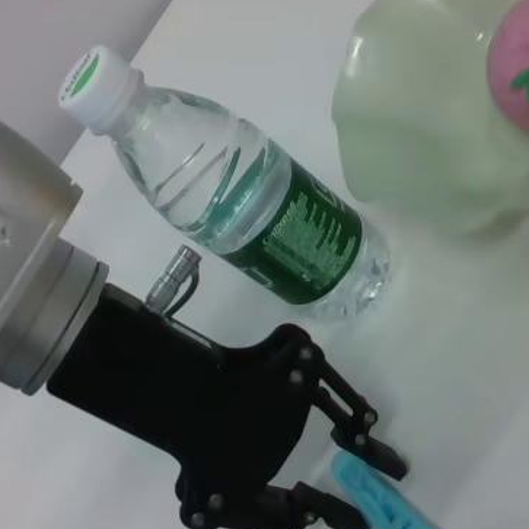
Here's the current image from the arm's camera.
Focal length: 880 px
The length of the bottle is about 17.8 cm.
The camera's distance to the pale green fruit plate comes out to 44.2 cm.
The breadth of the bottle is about 5.8 cm.
